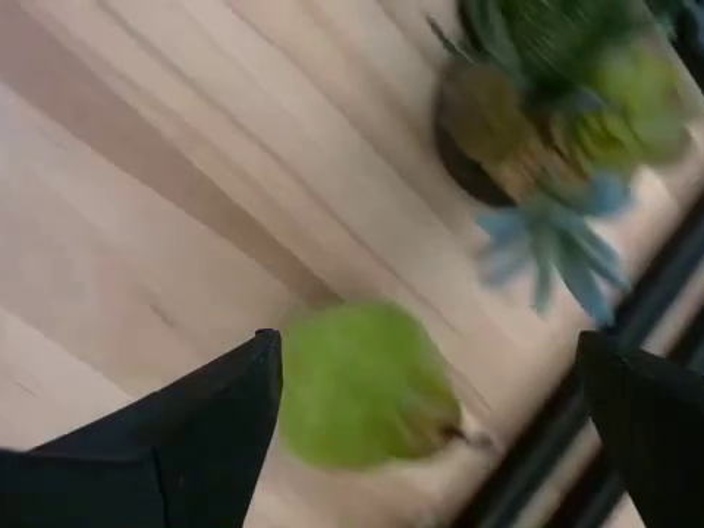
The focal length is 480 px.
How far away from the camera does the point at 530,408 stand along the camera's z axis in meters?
0.260

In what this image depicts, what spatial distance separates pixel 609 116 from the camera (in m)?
0.154

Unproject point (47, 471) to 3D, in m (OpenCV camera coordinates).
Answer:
(-0.027, 0.018, 0.044)

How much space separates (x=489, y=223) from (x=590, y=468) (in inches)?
5.79

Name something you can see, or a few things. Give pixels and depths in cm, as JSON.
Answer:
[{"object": "green pear", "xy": [364, 385], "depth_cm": 19.2}]

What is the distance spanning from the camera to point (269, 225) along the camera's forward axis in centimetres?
22.1

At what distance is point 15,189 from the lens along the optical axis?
197 mm

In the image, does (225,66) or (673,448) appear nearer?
(673,448)

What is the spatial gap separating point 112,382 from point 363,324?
10.9 centimetres

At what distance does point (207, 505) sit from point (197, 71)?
0.613ft

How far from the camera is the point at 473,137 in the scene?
0.575 ft

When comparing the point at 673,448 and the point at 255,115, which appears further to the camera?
the point at 255,115

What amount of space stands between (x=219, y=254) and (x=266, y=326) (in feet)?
0.127

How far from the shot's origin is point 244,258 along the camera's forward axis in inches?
8.63

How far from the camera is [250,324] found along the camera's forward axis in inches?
8.71

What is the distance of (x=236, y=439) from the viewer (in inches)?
3.23

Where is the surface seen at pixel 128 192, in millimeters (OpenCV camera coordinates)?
(-93, -30, 207)

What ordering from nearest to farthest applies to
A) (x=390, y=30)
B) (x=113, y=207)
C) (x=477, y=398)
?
(x=113, y=207) < (x=390, y=30) < (x=477, y=398)
